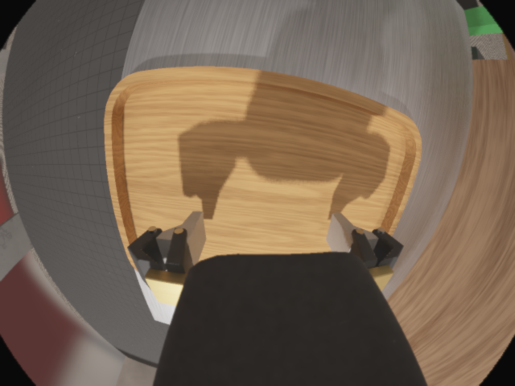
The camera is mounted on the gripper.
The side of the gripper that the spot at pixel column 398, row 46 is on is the right.
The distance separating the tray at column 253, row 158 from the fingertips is 4.3cm.
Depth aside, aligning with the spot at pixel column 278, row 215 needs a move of 0.8cm right and 0.2cm up.
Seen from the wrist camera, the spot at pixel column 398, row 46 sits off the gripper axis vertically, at 13.3cm up.
